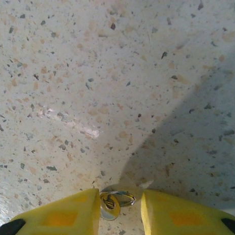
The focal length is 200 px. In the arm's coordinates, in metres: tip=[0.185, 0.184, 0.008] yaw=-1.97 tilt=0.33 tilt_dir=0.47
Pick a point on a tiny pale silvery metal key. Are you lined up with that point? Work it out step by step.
Tiny pale silvery metal key: pixel (108, 207)
Going straight down, the gripper lands at: (121, 196)
Error right in the image ≈ -0.005 m
Error up in the image ≈ -0.005 m
Image right, in the arm's axes = (cos(yaw), sin(yaw)) = (cos(-1.97), sin(-1.97)) = (-0.389, -0.921)
Image up, in the arm's axes = (-sin(yaw), cos(yaw)) = (0.921, -0.389)
Move = error right · image right + error up · image up = -0.005 · (-0.389, -0.921) + (-0.005) · (0.921, -0.389) = (-0.003, 0.007) m
New position = tip + move = (0.185, 0.184) + (-0.003, 0.007) = (0.182, 0.191) m
Length of the move = √((-0.003)² + 0.007²) = 0.008 m
Lined up (within 0.02 m)? 0.008 < 0.02, so yes
